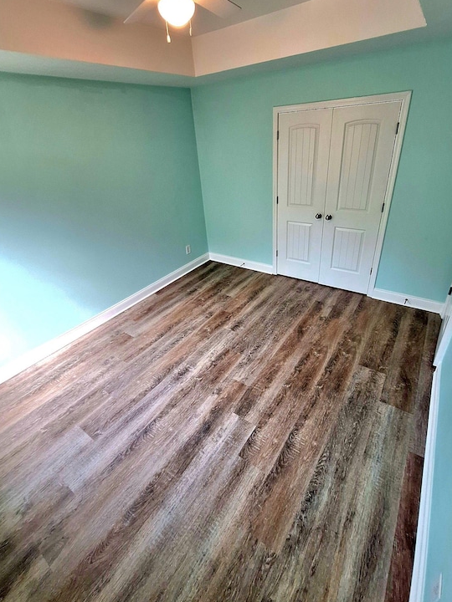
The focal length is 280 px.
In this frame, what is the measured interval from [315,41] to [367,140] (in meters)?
0.96

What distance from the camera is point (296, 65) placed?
2.44 m

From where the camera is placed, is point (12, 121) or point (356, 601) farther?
point (12, 121)

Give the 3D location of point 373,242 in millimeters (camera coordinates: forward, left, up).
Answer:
(2845, -1542, 630)

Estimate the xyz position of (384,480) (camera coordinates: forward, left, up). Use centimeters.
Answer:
(161, -88, -98)

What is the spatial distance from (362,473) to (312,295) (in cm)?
192

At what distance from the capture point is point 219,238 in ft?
13.3

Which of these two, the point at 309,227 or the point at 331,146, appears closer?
the point at 331,146

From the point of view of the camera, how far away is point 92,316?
303 cm

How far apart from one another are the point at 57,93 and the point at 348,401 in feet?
11.0

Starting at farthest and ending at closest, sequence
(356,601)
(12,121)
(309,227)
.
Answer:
(309,227), (12,121), (356,601)

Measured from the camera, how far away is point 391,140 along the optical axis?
7.77 ft

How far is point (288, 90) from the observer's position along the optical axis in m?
2.65

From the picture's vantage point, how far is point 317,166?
2821 mm

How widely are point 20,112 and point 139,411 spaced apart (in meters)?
2.45

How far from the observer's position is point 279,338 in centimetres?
266

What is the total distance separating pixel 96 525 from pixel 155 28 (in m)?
3.48

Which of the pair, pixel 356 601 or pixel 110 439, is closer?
pixel 356 601

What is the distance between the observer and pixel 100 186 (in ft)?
8.88

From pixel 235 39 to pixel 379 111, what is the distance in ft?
4.63

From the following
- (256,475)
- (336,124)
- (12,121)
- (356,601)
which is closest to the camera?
(356,601)

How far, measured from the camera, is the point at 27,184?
2249 mm

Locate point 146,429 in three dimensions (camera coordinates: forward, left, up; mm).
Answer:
(1995, 541, -859)
